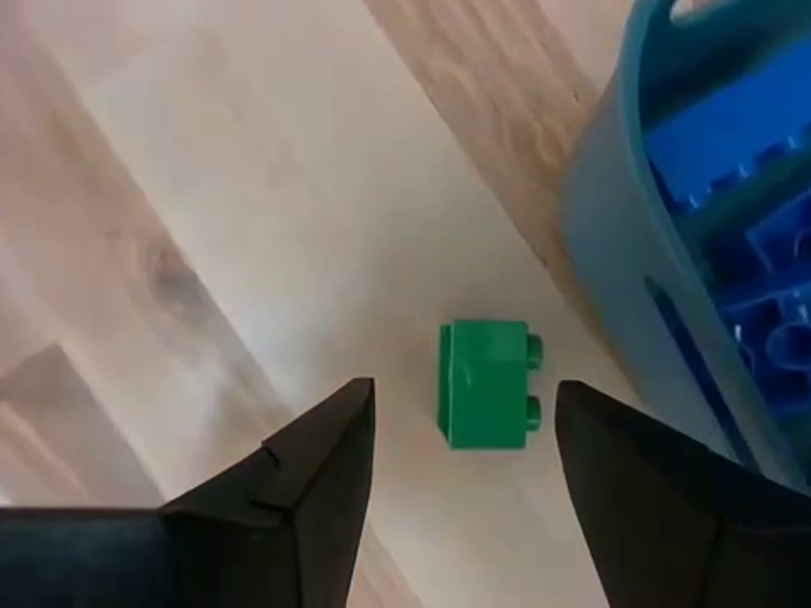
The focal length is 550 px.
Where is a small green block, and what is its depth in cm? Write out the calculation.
Location: (485, 387)
Opposite edges: (489, 321), (489, 448)
Size in the image = 448 - 321 = 127 px
Physical size: about 3.1 cm
Depth = focal length * physical size / size in the image = 550 * 3.1 / 127 = 13.4 cm
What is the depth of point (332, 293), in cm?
16.4
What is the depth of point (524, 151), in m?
0.171
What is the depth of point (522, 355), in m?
0.136
